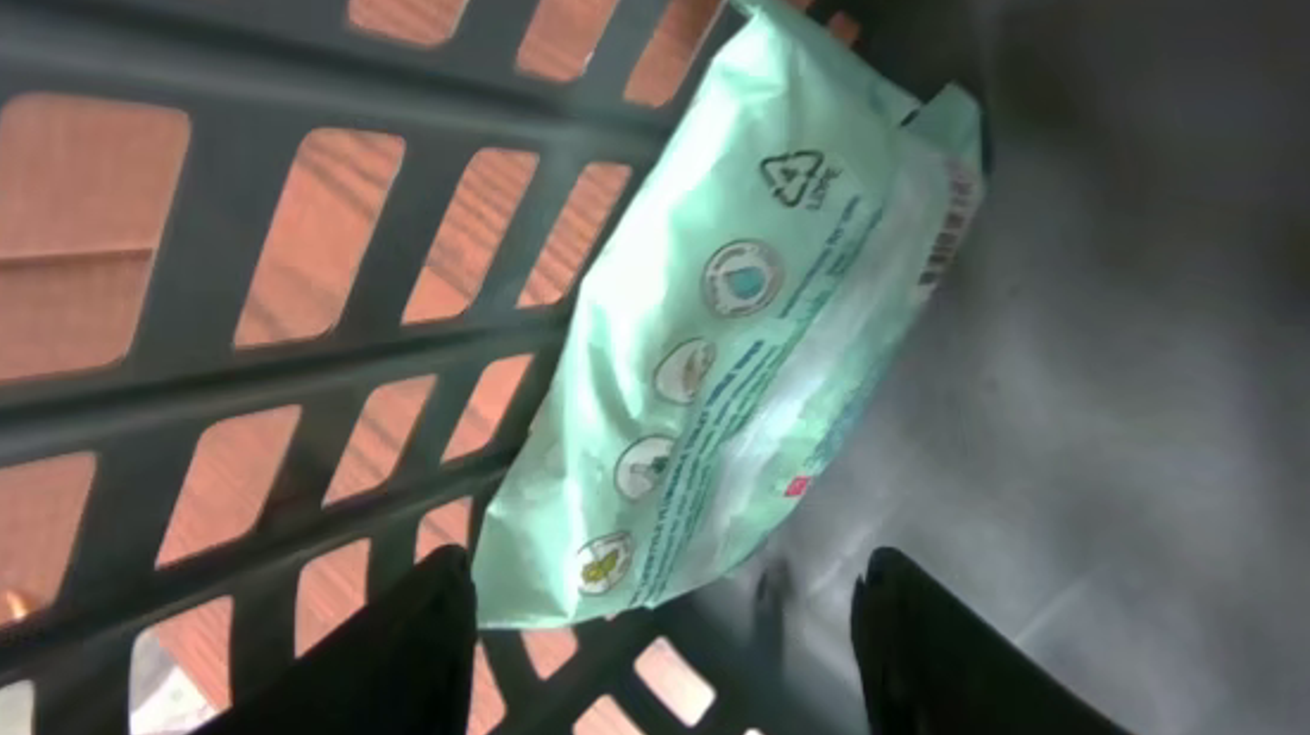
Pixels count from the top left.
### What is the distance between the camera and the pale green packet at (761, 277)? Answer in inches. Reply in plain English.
In camera coordinates, the pale green packet at (761, 277) has a depth of 4.7in.

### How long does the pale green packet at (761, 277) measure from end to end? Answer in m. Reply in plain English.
At its longest, the pale green packet at (761, 277) measures roughly 0.103m.

